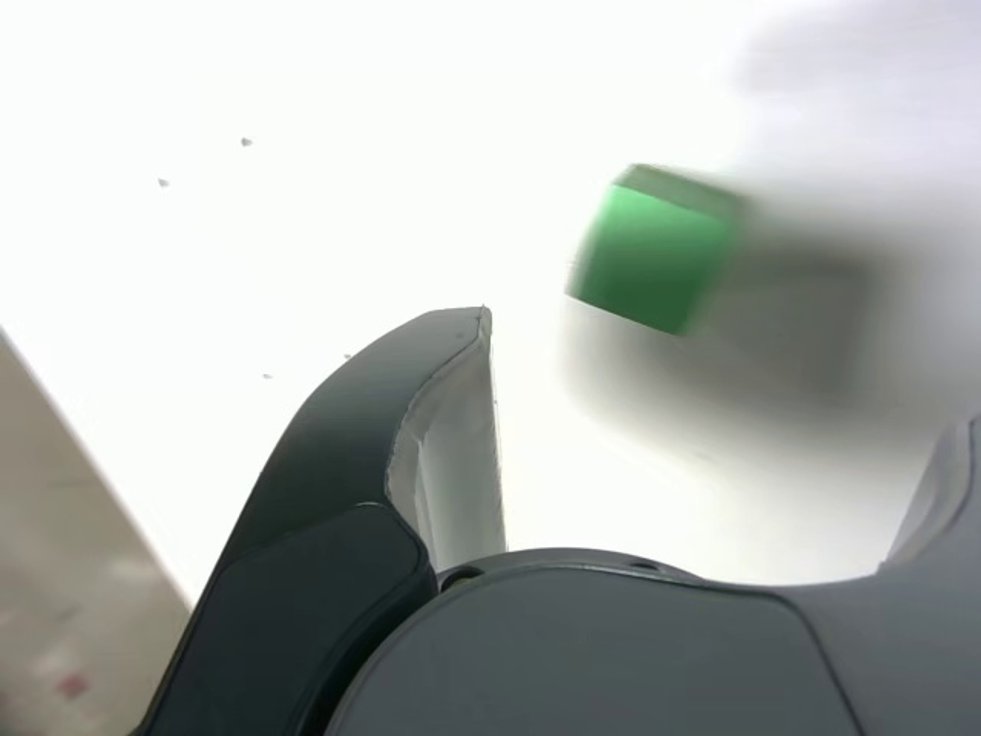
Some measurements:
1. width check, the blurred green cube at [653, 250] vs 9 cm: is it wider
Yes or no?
no
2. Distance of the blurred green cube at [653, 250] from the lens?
18.3 cm
